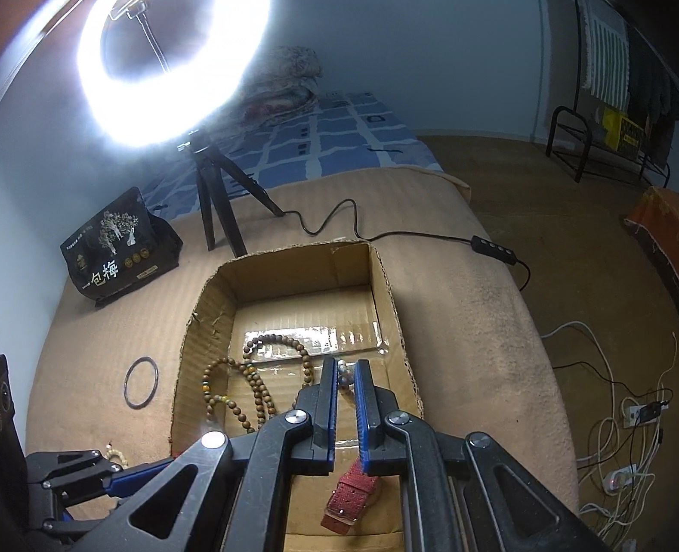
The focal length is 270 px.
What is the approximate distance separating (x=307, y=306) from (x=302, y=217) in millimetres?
174

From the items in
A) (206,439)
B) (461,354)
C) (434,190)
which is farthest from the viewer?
(434,190)

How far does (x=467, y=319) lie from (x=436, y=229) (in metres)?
0.145

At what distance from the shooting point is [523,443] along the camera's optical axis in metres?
0.152

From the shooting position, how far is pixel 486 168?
110.4 centimetres

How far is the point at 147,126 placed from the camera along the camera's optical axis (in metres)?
0.207

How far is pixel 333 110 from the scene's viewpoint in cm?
92.1

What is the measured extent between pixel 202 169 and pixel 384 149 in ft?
1.410

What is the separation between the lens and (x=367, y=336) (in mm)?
243

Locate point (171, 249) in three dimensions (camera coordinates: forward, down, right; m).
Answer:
(0.373, -0.048, -0.277)

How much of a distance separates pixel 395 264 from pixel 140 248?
38.7cm

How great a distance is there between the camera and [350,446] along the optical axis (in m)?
0.179

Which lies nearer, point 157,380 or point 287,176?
point 157,380

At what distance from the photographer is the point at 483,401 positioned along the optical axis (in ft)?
0.614

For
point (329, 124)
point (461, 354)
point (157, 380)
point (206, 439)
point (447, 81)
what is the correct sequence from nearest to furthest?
point (206, 439) → point (461, 354) → point (157, 380) → point (329, 124) → point (447, 81)

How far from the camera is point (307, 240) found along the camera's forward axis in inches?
14.20

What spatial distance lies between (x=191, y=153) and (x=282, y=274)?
19.2cm

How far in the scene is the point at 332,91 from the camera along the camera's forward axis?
120.4 centimetres

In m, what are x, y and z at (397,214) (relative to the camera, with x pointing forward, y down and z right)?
(0.371, -0.089, 0.083)

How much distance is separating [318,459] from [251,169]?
0.688m

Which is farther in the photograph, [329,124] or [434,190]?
[329,124]

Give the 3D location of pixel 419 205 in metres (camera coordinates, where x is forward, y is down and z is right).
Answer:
(0.382, -0.109, 0.122)

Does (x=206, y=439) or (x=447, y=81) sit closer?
(x=206, y=439)
